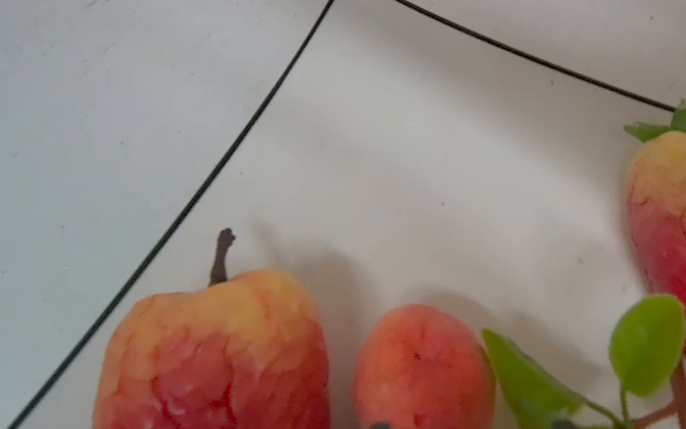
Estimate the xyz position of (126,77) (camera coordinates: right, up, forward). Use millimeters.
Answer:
(-85, 55, 247)

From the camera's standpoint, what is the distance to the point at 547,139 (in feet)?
0.654

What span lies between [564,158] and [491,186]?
0.102ft

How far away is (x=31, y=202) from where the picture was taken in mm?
226

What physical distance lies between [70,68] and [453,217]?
172 millimetres

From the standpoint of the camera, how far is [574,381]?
0.533 ft

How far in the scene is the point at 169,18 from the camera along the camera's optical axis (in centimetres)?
25.9

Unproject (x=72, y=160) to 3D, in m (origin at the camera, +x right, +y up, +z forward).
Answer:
(-0.097, 0.021, 0.232)

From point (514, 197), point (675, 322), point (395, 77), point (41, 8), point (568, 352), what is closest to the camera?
point (675, 322)

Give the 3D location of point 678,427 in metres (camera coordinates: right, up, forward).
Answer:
(0.099, -0.060, 0.150)

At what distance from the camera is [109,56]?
25.3 cm

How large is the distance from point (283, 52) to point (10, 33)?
0.379 feet

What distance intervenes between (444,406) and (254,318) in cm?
4.8

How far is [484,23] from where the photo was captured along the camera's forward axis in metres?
0.238

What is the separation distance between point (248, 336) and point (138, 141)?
126 mm

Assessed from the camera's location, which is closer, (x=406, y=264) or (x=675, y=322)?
(x=675, y=322)

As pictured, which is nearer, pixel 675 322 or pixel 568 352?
pixel 675 322

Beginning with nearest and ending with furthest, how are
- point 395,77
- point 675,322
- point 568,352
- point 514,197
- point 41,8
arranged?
point 675,322 < point 568,352 < point 514,197 < point 395,77 < point 41,8

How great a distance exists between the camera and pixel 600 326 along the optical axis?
168 millimetres

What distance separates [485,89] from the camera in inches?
8.42

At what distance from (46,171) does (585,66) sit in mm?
218

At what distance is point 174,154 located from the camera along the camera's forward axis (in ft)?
0.744

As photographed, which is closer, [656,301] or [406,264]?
[656,301]
